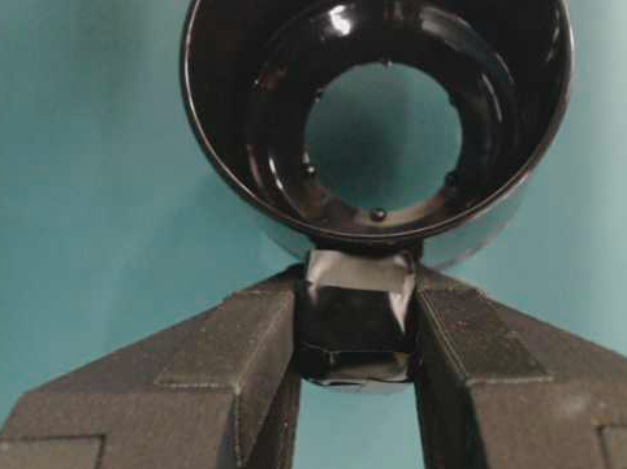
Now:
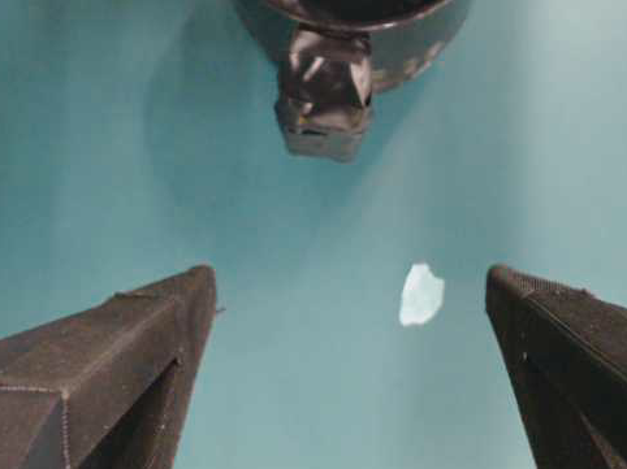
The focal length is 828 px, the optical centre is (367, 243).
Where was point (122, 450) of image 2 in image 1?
on the gripper
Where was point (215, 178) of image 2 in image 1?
hidden
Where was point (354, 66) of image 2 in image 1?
[393, 294]
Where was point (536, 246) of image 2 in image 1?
hidden
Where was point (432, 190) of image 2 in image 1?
hidden
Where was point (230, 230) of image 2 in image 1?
hidden
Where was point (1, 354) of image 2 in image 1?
on the gripper
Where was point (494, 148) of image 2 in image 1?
hidden
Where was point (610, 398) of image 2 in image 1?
on the gripper
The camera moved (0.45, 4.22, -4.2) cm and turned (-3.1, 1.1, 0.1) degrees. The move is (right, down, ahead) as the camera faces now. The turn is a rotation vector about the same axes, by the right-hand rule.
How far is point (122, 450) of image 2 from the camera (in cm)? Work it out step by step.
Same point in image 1: it moves with the camera, so can't triangulate
Estimated depth ≈ 13.1 cm
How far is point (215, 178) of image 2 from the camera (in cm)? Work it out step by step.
Same point in image 1: hidden, so can't triangulate
Estimated depth ≈ 25.2 cm
